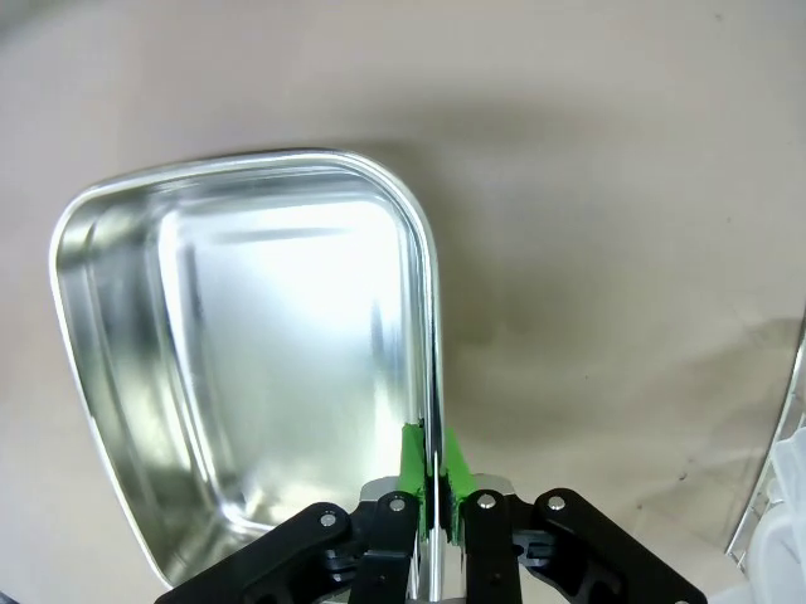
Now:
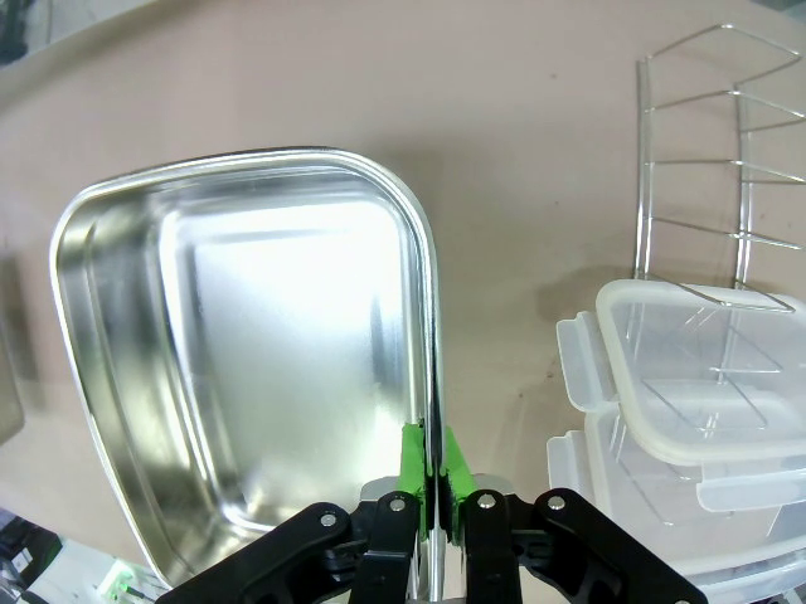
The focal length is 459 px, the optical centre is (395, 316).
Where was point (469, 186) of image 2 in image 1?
[587, 179]
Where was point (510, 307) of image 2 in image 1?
[641, 391]
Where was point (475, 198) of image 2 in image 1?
[598, 201]
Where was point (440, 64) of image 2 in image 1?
out of view
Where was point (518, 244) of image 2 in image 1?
[665, 286]
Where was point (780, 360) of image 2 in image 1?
out of view
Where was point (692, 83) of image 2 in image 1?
out of view
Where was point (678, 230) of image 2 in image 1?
out of view
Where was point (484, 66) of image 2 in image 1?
out of view
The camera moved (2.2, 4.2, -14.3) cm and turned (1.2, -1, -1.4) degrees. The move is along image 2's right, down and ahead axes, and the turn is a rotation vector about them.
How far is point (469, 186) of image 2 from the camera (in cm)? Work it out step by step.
Same point in image 1: (587, 179)
Lens distortion: too large to triangulate
Depth ≈ 28.5 cm
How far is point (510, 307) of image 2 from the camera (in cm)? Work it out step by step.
Same point in image 1: (641, 391)
Lens distortion: too large to triangulate
Depth ≈ 30.2 cm
